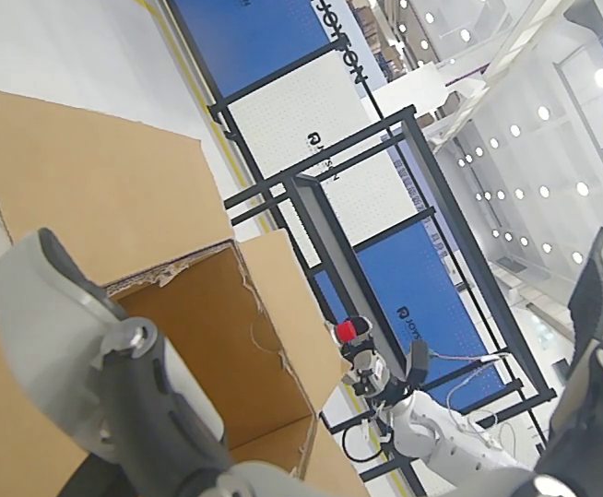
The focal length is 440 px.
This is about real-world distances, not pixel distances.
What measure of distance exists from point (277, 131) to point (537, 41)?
13.958ft

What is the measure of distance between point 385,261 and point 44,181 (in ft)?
10.03

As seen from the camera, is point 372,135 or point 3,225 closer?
point 3,225

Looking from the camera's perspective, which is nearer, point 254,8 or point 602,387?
point 602,387

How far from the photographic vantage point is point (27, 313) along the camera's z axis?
93 millimetres

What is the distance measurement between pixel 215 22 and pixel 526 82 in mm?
4668

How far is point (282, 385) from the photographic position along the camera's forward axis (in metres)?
0.51

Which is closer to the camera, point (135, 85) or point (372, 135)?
point (372, 135)

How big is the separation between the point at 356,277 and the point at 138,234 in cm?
98.9

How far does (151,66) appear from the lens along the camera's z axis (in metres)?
2.78

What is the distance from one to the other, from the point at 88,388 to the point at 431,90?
605.4cm

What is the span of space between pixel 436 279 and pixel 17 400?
10.160 feet

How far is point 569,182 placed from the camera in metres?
5.97

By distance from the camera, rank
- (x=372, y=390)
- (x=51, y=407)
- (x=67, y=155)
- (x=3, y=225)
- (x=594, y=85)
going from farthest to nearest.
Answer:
1. (x=594, y=85)
2. (x=372, y=390)
3. (x=67, y=155)
4. (x=3, y=225)
5. (x=51, y=407)

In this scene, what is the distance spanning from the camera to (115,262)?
0.31 m

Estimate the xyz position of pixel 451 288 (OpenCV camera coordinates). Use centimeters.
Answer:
(108.2, 29.5, 311.7)

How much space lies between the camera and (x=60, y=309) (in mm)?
94

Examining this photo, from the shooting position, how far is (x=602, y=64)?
15.166 ft

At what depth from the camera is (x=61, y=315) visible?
9.3 centimetres

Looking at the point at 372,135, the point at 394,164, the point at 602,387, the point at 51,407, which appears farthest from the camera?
the point at 394,164

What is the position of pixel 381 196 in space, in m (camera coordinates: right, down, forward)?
(0.577, -0.374, 3.175)

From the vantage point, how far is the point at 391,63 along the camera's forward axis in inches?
238.22

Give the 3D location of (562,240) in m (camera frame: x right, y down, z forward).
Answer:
(4.004, -0.100, 6.233)
